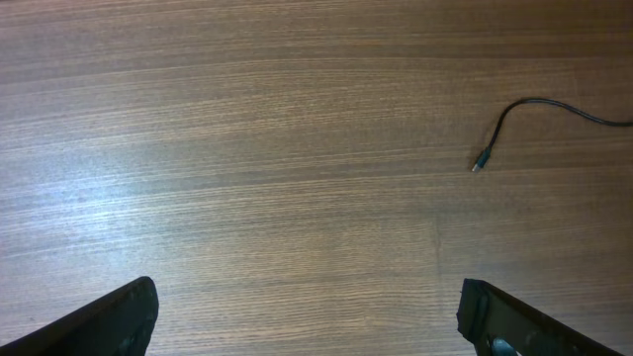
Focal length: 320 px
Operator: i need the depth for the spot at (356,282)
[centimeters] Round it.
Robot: 31 cm
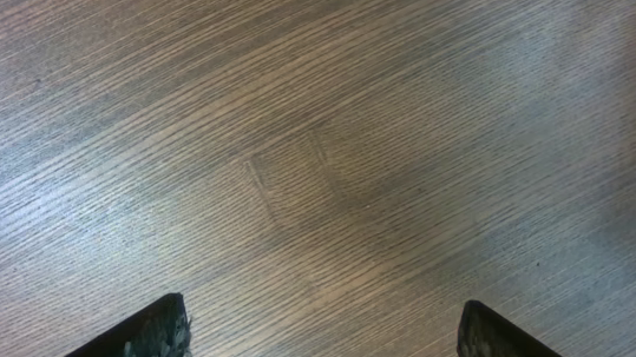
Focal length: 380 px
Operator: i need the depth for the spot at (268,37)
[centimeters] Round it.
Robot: 20 cm
